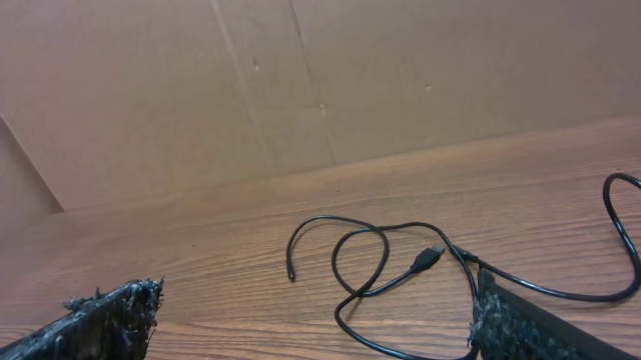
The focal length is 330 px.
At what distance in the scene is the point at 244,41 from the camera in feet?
1.935

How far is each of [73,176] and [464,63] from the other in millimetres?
954

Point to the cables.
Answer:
(428,259)

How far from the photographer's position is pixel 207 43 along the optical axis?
0.608 m

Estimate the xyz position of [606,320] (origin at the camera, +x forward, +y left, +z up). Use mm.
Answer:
(244, -218, -107)

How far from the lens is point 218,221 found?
1.907 feet

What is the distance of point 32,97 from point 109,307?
0.954 meters

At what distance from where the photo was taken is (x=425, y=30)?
51.4 centimetres

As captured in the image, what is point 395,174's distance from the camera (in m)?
0.547

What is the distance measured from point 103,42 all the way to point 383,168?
616mm

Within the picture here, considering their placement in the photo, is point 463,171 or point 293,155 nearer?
point 463,171

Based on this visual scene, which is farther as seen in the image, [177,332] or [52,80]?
[52,80]

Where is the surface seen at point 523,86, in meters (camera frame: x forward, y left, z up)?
(0.517, -0.330, 0.148)

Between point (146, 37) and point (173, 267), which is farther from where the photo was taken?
point (146, 37)

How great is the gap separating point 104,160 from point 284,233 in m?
0.585

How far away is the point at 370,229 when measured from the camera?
430mm

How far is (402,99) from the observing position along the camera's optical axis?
0.571 metres

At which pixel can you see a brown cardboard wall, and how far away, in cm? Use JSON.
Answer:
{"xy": [321, 80], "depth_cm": 59.0}

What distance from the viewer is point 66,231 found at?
2.534ft
